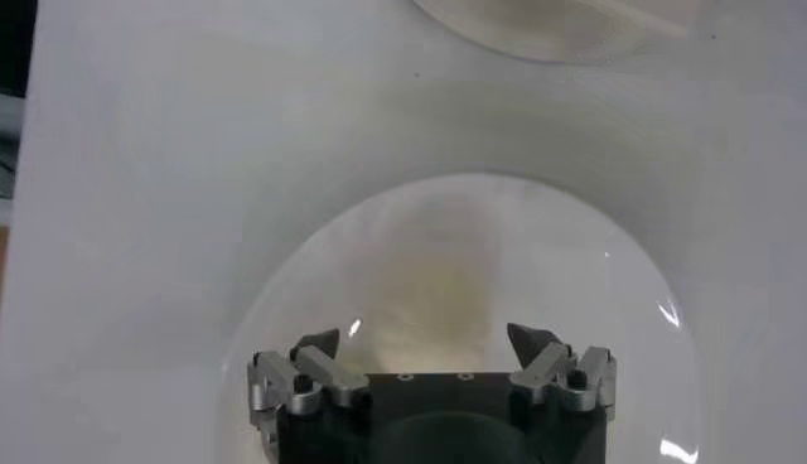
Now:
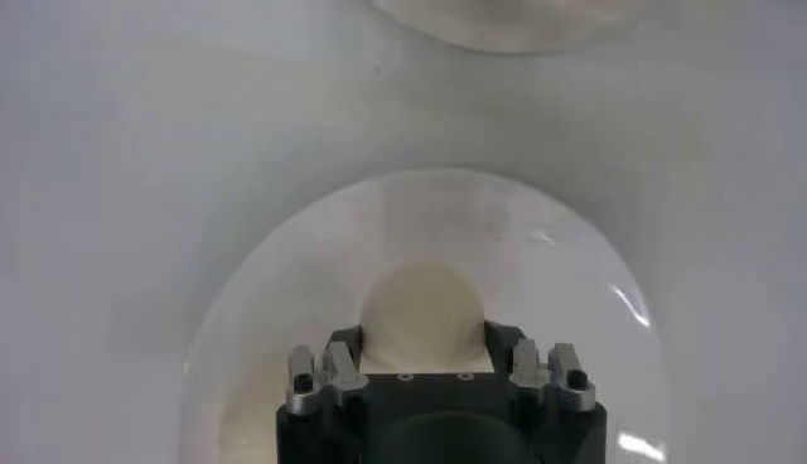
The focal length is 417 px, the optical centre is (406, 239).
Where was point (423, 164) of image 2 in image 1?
[454, 168]
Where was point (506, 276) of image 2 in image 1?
[537, 280]
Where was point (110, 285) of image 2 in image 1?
[147, 290]
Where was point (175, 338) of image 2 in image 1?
[211, 342]
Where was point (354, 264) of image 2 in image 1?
[389, 267]
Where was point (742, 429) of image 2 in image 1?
[773, 433]
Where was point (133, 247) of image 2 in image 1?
[169, 252]
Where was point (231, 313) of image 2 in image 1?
[268, 317]
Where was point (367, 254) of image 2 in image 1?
[401, 257]
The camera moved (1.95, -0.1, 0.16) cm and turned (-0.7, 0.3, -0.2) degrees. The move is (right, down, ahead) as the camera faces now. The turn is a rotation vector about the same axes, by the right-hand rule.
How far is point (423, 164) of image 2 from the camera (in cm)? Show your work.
Same point in image 1: (454, 168)
Lens distortion: small
With the camera's turn undone = (454, 168) rotated by (0.7, -0.3, 0.2) degrees = (452, 163)
Shift in x = 452 - 423 = 29 px
Pixels from centre = 452 - 406 = 46 px
Depth = (focal length * move right - pixels from centre * move ahead) / shift = (417 * 1.95 - 46 * 0.16) / 29 = (813.15 - 7.36) / 29 = 805.79 / 29 = 27.8 cm
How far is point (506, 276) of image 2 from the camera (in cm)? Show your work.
Same point in image 1: (537, 280)
Lens distortion: small
With the camera's turn undone = (537, 280) rotated by (0.7, -0.3, 0.2) degrees = (534, 275)
Shift in x = 534 - 506 = 28 px
Pixels from centre = 534 - 406 = 128 px
Depth = (focal length * move right - pixels from centre * move ahead) / shift = (417 * 1.95 - 128 * 0.16) / 28 = (813.15 - 20.48) / 28 = 792.67 / 28 = 28.3 cm
